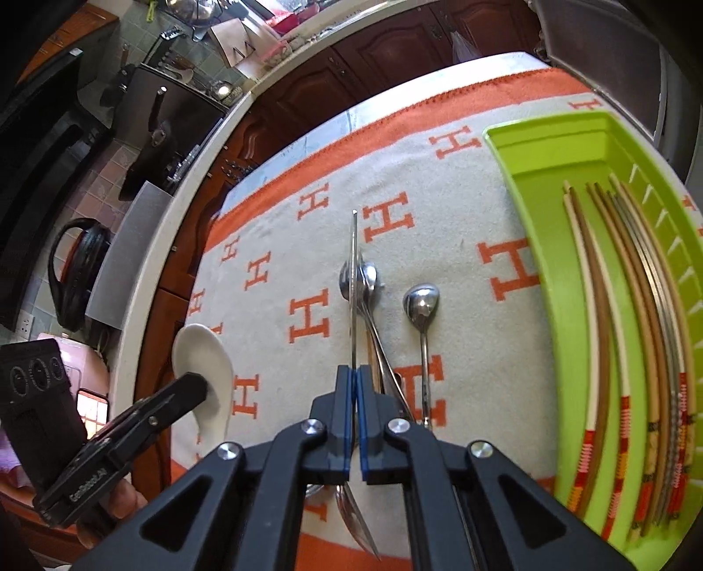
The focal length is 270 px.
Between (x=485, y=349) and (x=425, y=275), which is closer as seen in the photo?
(x=485, y=349)

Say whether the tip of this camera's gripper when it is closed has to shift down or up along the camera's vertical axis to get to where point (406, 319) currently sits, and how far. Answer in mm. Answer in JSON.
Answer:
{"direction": "up", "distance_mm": 26}

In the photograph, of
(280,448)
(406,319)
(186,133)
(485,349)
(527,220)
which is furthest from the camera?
(186,133)

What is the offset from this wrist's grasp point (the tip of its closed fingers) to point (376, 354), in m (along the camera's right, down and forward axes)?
(0.015, -0.002, 0.050)

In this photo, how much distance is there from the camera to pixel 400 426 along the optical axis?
0.078 metres

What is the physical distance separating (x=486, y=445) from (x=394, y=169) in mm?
254

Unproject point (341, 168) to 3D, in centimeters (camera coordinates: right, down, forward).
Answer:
(-1.4, -16.5, 29.9)

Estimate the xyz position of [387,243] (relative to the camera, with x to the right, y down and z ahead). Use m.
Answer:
(0.029, -0.049, 0.217)

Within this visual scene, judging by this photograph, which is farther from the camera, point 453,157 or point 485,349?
point 453,157

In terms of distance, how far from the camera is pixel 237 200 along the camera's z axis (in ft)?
1.565

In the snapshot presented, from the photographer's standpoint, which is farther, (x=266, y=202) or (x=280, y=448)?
(x=266, y=202)

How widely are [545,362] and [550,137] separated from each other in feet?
0.524

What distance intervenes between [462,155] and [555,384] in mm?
204

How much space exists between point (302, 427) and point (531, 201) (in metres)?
0.199

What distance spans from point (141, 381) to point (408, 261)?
1.665ft

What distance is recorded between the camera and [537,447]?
106mm

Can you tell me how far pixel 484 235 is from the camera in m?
0.170

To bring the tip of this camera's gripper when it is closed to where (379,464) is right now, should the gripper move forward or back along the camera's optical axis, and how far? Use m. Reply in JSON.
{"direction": "back", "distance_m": 0.061}

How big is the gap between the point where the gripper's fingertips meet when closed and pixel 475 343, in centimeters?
7.7

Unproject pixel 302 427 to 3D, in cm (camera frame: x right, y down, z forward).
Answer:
(-1.6, 3.9, 7.8)

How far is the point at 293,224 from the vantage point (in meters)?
0.306

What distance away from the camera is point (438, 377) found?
15.6cm

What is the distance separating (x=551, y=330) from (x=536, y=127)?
14.2cm

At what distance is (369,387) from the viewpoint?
0.333 feet

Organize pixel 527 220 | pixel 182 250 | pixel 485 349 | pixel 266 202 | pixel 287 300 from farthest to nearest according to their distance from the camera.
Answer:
pixel 182 250 > pixel 266 202 > pixel 287 300 > pixel 485 349 > pixel 527 220

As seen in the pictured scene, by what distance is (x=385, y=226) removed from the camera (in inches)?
8.84

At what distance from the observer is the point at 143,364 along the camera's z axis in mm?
388
